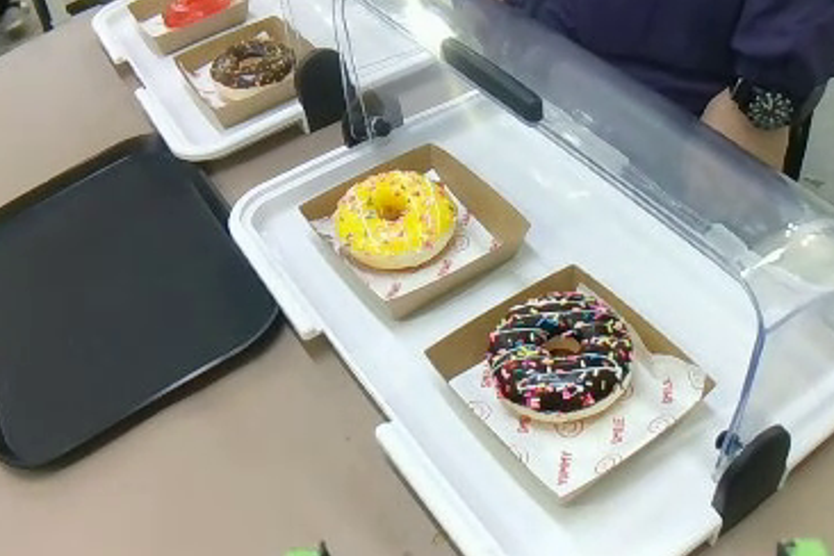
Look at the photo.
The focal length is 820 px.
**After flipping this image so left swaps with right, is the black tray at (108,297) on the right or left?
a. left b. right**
b

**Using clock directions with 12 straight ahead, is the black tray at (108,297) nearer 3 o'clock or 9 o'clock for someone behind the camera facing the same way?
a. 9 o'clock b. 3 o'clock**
a

